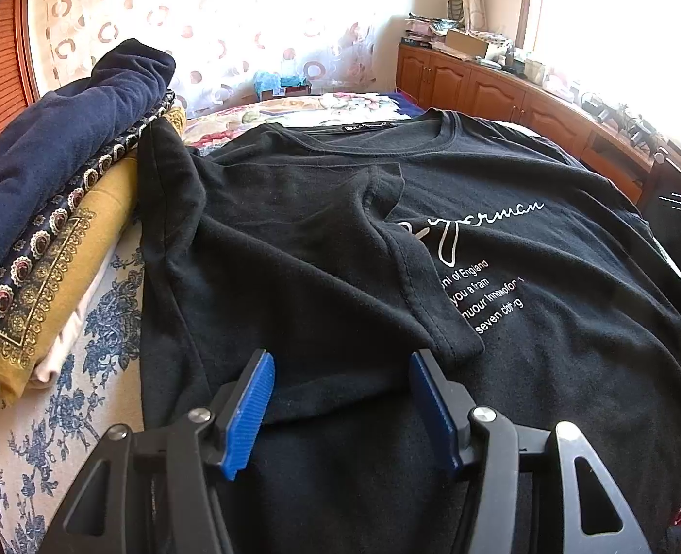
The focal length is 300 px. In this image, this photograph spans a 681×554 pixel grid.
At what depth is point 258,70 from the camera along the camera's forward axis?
1485 millimetres

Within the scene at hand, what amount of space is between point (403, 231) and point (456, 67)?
1.759 metres

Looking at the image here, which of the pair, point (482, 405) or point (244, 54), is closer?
point (482, 405)

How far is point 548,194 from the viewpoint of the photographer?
225mm

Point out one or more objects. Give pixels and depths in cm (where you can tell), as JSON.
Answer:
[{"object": "blue-flowered sheet", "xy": [84, 346]}, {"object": "black T-shirt", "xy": [516, 191], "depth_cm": 22.3}]

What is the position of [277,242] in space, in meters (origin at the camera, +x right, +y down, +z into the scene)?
(-0.035, -0.019, 0.164)

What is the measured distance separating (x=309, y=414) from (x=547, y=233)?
0.205 meters

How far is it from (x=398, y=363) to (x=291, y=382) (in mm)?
43

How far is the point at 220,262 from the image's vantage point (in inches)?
5.63

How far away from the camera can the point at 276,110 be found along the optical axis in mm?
1039

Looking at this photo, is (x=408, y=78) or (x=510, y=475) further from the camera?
(x=408, y=78)

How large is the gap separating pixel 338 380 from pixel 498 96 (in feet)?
5.325

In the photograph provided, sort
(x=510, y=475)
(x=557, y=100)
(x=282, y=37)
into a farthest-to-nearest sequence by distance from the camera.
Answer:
(x=282, y=37) > (x=557, y=100) > (x=510, y=475)

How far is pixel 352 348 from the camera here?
0.118 metres

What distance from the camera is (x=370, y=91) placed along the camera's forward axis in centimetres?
183.8

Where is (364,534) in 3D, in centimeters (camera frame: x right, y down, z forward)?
(0.8, 9.0, 7.5)

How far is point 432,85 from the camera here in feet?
5.125

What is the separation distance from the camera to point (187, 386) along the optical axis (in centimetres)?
10.4
